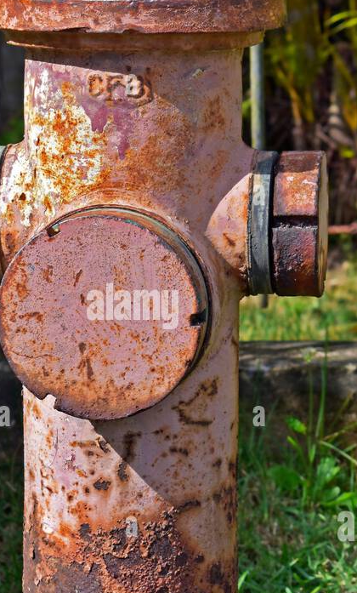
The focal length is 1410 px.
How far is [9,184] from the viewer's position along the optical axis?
2166mm

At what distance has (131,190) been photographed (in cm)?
209

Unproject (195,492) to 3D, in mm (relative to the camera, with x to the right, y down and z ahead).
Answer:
(25, 298, 2151)

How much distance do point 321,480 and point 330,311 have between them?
0.93 meters

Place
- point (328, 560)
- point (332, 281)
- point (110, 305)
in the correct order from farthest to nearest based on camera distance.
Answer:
1. point (332, 281)
2. point (328, 560)
3. point (110, 305)

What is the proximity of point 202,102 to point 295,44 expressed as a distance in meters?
2.77

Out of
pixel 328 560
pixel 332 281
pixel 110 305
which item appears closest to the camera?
pixel 110 305

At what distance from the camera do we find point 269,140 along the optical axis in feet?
17.0

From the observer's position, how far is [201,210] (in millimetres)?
2129

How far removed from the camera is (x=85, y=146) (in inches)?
82.3

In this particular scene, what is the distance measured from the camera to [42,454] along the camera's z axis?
7.15 feet

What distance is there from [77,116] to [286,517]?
4.42 ft

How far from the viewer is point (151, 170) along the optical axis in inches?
82.3

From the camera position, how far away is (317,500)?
10.5 ft

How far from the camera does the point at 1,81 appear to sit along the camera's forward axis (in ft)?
17.8

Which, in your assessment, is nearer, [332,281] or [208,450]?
[208,450]

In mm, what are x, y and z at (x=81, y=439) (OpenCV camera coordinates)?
(-147, 216, 2127)

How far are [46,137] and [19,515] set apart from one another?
4.17ft

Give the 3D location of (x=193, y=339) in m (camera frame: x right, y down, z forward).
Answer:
(0.02, 0.06, 2.05)

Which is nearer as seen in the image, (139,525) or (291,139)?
(139,525)

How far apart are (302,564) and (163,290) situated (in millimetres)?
1166

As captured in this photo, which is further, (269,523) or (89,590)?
(269,523)

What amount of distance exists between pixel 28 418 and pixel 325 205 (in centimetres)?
57
